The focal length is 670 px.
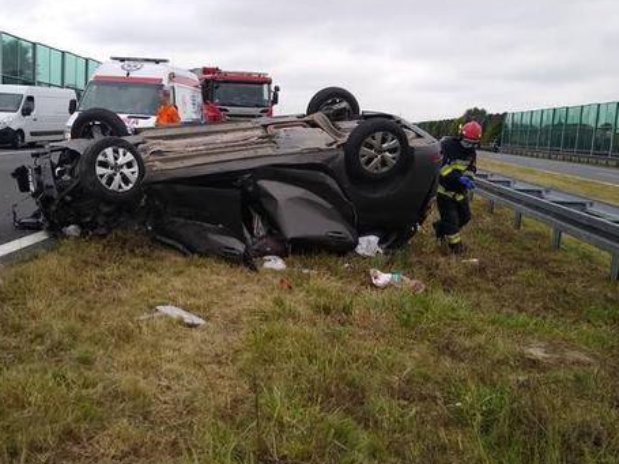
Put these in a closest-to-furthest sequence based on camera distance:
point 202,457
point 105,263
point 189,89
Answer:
point 202,457, point 105,263, point 189,89

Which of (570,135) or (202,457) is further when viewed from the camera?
(570,135)

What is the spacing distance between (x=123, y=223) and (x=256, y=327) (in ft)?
8.21

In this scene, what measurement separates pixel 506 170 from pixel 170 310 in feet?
70.5

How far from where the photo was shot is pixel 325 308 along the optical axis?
4496mm

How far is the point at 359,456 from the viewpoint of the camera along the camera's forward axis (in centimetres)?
244

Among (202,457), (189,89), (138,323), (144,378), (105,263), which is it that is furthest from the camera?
(189,89)

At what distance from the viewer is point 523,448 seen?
266 cm

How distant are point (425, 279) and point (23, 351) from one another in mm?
3596

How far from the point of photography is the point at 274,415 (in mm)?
2692

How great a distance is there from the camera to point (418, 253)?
7.04 m

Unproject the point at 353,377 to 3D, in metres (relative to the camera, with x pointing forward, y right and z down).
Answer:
(3.19, 0.20, 0.69)

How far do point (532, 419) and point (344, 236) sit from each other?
3378mm

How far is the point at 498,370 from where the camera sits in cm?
352

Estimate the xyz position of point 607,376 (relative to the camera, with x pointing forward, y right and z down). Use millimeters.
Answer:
(3545, 1507, 733)

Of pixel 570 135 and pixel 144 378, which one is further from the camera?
pixel 570 135

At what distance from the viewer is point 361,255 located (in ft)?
21.0

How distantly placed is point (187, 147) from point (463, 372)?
11.9 feet

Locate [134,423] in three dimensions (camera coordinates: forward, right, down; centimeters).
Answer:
(260, -69, 75)

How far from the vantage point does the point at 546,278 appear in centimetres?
638

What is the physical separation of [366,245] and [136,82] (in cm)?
889

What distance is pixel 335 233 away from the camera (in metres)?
6.03

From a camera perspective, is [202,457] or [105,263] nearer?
[202,457]
